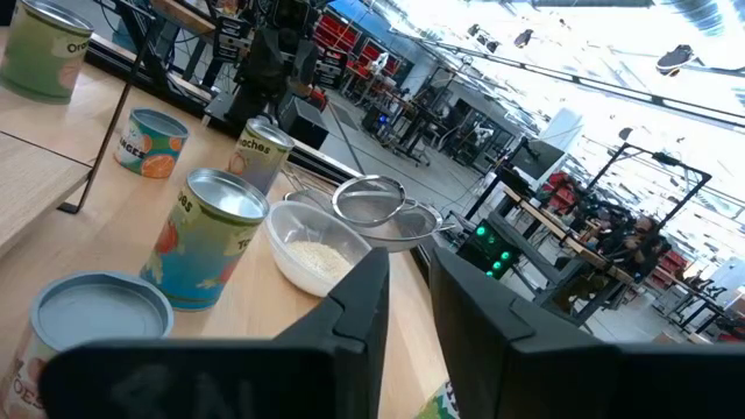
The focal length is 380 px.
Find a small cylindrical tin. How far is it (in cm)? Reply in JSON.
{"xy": [221, 210], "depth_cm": 26.1}
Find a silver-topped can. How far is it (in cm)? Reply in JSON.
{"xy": [99, 304], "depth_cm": 20.2}
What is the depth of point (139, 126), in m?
0.405
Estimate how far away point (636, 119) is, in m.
4.314
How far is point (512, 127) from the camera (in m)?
5.124
